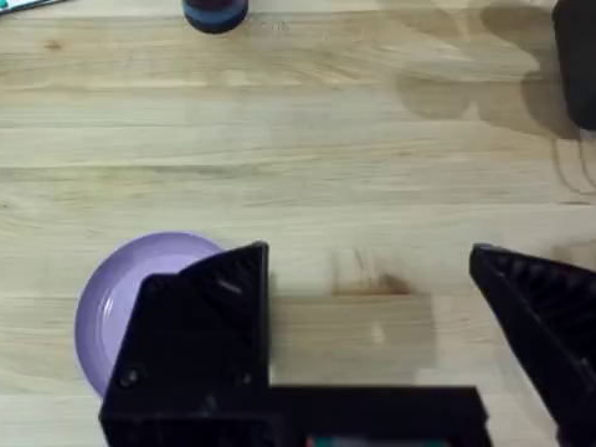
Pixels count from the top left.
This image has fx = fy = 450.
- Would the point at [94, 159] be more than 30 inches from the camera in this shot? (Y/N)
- N
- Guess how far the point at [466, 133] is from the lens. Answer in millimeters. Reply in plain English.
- In this image, the depth of the point at [466, 133] is roughly 505 millimeters.
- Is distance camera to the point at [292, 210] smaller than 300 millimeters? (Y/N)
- N
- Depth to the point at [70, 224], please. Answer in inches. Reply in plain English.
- Looking through the camera, the point at [70, 224] is about 18.2 inches away.
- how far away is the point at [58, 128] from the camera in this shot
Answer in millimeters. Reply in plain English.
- The z-distance from the camera to the point at [58, 128] is 492 millimeters.
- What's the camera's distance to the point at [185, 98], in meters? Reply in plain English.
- From where the picture was taken, the point at [185, 98] is about 0.507 meters away.
